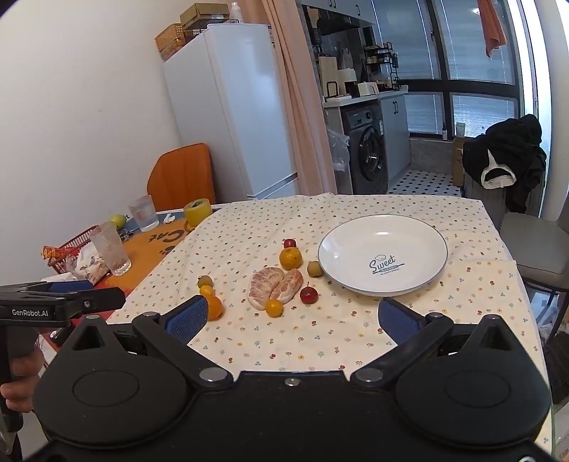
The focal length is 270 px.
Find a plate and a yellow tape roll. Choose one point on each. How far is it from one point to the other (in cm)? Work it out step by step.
Plate: pixel (378, 255), depth ≈ 43.3 cm
Yellow tape roll: pixel (196, 210), depth ≈ 70.8 cm
Gap across the image ≈ 42.7 cm
Depth gap = 70.8 - 43.3 = 27.5 cm
Total distance = √(gap across the image² + depth gap²) = √(42.7² + 27.5²) = 50.8 cm
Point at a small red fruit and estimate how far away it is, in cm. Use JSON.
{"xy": [309, 295], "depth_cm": 37.5}
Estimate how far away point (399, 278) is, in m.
0.377
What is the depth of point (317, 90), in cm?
130.2
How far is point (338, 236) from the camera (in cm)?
46.5
